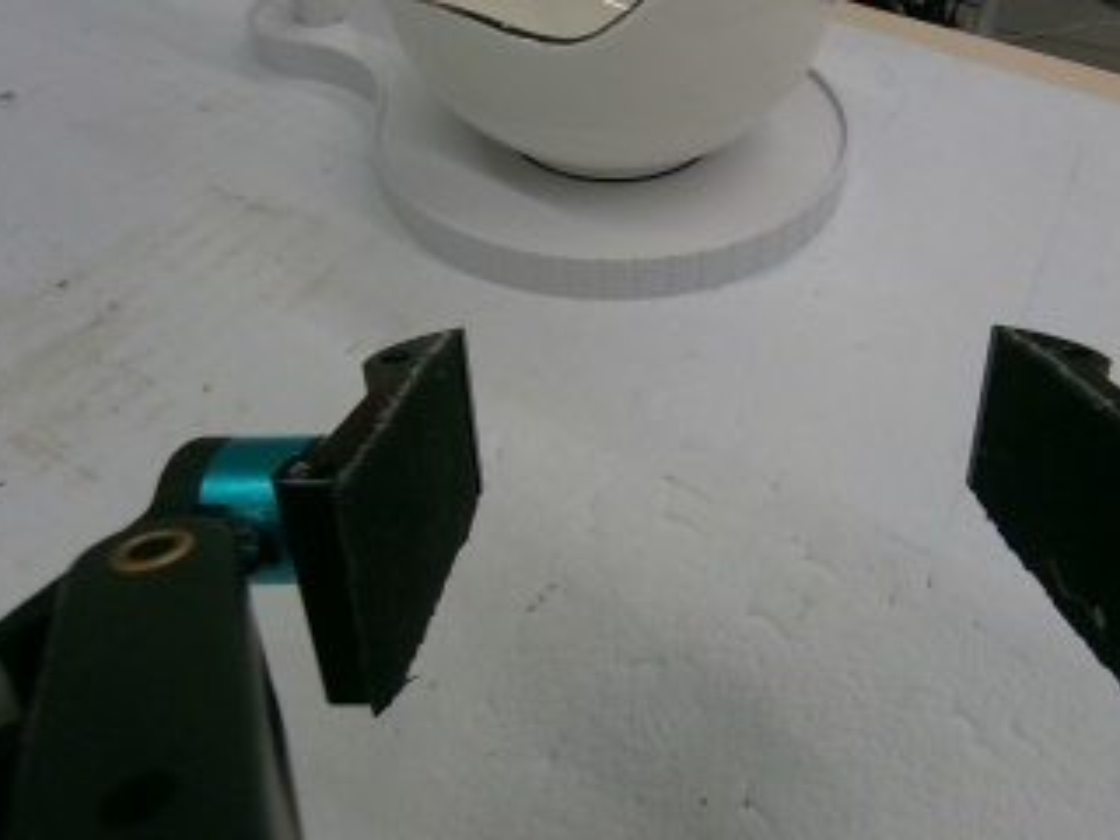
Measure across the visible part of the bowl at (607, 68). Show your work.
Real size ≈ 10.0 cm
Edge pixels: (435, 91), (785, 91)
Apparent size = 785 - 435 = 350 px
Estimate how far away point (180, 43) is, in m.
0.32
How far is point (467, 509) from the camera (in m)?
0.11
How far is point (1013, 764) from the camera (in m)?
0.14
